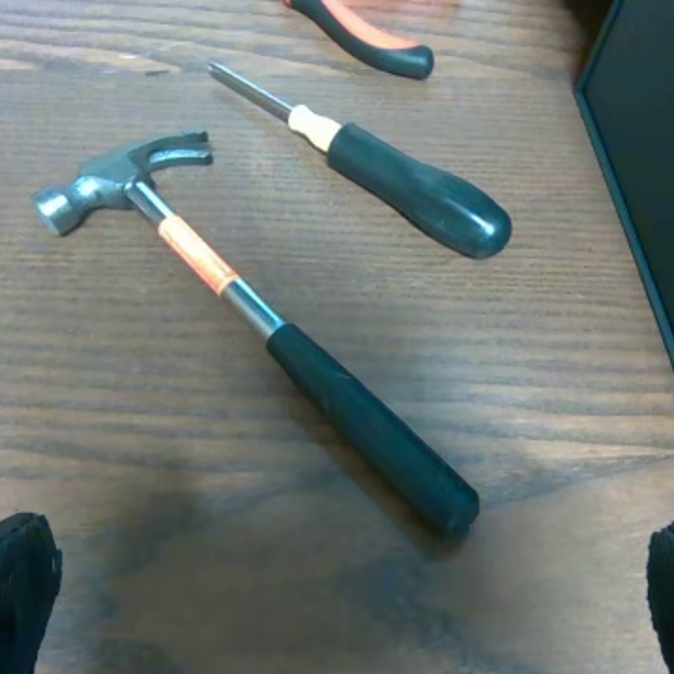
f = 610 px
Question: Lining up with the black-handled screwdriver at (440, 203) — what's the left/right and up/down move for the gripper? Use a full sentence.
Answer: The gripper is lined up with the black-handled screwdriver at (440, 203) once it moves 0.031 m to the right and 0.020 m up.

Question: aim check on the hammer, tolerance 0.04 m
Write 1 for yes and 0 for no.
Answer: 0

